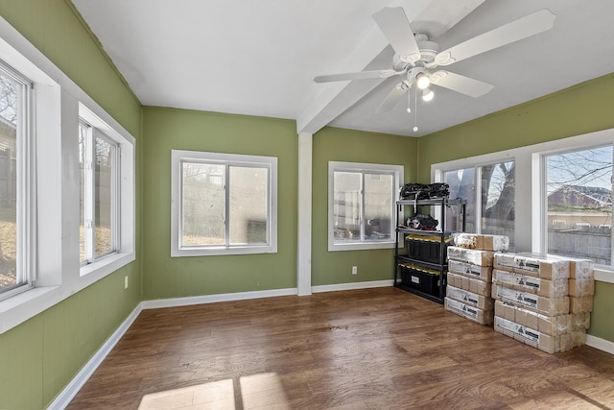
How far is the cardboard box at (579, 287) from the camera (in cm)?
264.4
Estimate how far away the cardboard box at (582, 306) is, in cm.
265.6
